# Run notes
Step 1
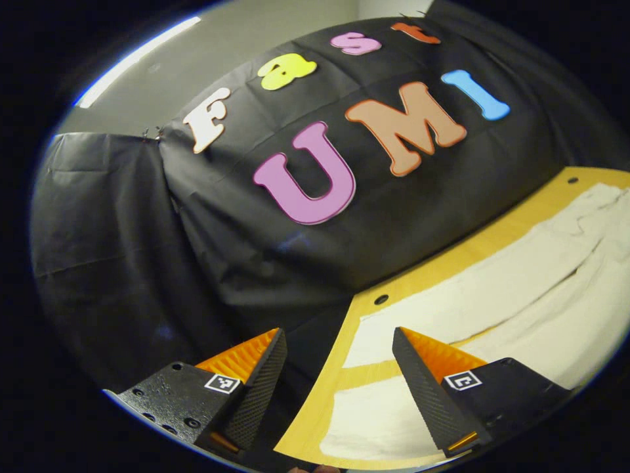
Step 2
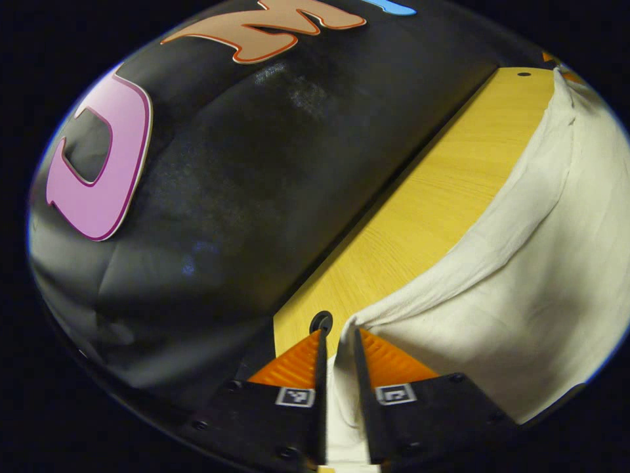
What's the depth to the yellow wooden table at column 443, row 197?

about 0.238 metres

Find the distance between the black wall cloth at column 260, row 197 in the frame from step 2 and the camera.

about 0.271 metres

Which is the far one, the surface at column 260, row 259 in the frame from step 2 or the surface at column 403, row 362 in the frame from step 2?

the surface at column 260, row 259 in the frame from step 2

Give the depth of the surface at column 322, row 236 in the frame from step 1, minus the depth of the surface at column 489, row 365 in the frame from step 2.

0.588 metres

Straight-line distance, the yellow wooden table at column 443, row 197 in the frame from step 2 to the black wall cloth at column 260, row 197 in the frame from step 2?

about 0.245 metres

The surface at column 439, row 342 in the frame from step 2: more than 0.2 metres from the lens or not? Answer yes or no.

no

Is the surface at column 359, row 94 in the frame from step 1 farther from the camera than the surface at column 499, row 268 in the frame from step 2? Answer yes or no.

yes

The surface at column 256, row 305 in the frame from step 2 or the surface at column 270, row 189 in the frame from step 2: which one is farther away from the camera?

the surface at column 256, row 305 in the frame from step 2

